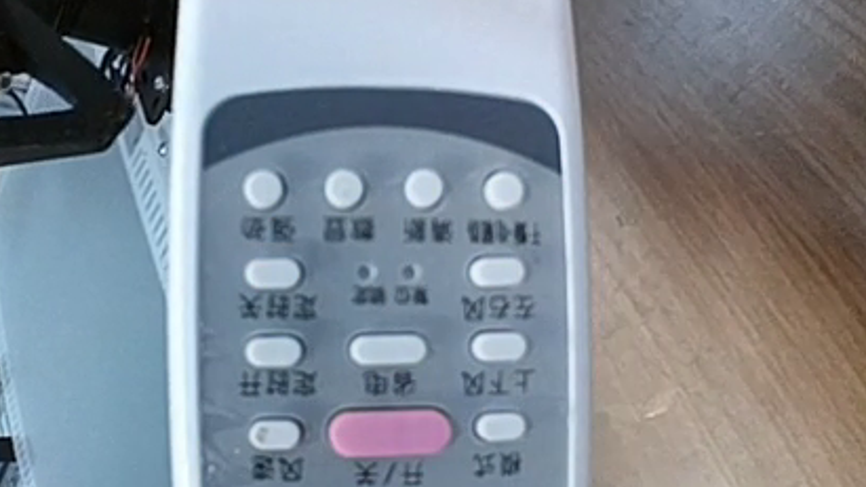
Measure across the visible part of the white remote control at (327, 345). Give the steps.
Physical size ≈ 5.0 cm
Edges: (169, 345), (588, 345)
Size in the image = 588 − 169 = 419 px
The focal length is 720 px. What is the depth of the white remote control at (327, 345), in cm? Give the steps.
Distance = focal length × physical size / size in the image = 720 × 5.0 / 419 = 8.6 cm
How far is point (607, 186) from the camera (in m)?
0.25
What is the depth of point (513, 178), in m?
0.08
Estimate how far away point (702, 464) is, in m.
0.21
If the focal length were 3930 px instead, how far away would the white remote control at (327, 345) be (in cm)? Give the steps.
Distance = focal length × physical size / size in the image = 3930 × 5.0 / 419 = 46.9 cm
